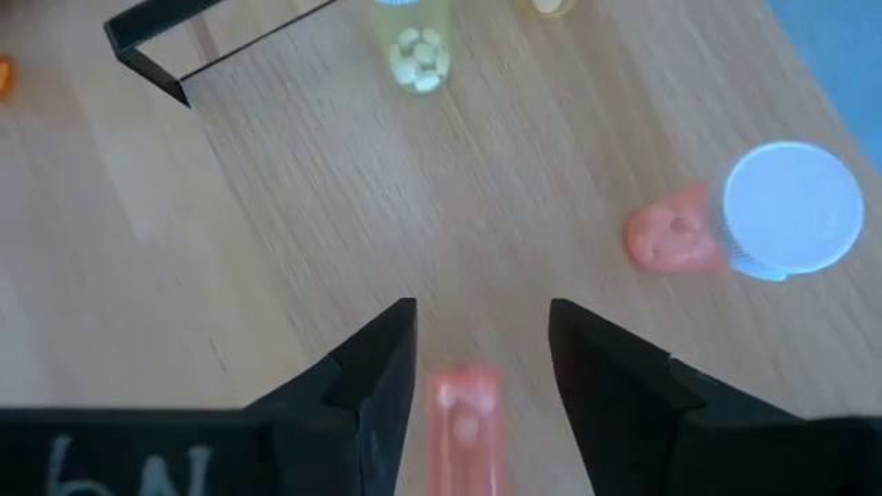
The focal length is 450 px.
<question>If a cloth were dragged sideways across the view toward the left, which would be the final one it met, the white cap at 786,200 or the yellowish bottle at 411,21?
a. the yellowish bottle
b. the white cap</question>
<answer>a</answer>
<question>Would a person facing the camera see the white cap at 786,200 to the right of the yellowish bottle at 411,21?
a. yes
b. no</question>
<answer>b</answer>
